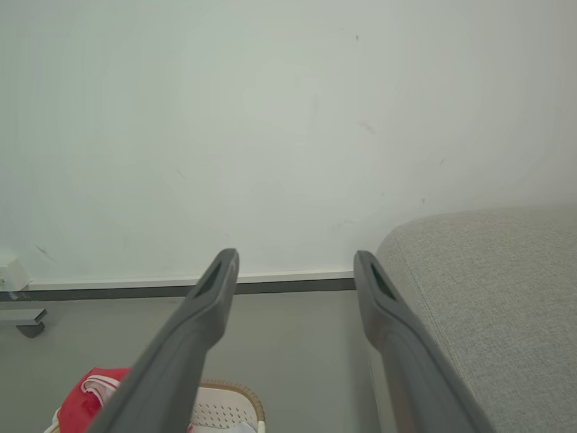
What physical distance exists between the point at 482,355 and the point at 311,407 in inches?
15.90

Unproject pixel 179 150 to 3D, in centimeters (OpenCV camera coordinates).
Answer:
(-24.3, -14.7, 67.1)

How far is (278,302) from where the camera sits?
790mm

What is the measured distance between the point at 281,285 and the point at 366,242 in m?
0.266

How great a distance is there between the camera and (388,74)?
567 mm

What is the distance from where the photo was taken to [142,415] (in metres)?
0.053

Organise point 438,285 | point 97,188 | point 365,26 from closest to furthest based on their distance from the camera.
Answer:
point 438,285
point 365,26
point 97,188

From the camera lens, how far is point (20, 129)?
2.233ft

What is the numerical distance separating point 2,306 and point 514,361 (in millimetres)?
1280

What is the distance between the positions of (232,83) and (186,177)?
0.769ft

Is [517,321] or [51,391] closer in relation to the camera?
[517,321]

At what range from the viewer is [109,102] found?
25.13 inches

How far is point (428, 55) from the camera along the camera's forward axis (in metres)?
0.546

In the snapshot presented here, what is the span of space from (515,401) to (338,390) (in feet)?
1.383

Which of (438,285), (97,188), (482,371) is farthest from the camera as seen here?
(97,188)

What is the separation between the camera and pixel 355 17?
53.4 centimetres

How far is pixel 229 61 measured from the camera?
584mm

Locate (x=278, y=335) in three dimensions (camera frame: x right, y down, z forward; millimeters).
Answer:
(-25, 288, 686)

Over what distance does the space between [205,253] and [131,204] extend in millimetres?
217

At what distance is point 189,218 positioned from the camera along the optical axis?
0.746 metres

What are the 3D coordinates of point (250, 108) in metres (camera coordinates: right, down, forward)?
(-0.079, -0.220, 0.619)

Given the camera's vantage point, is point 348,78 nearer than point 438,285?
No
